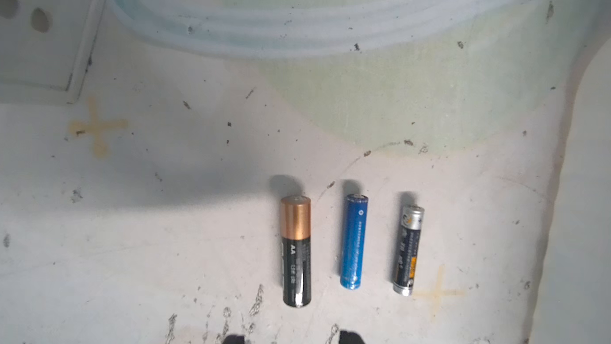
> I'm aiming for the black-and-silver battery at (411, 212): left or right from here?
right
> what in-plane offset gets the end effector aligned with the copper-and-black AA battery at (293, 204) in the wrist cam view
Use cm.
right 0.0 and up 1.3
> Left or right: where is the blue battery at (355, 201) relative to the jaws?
right
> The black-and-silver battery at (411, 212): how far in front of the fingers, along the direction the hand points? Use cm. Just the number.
5.6
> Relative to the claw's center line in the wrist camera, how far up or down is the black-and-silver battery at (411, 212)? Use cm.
up 0.4
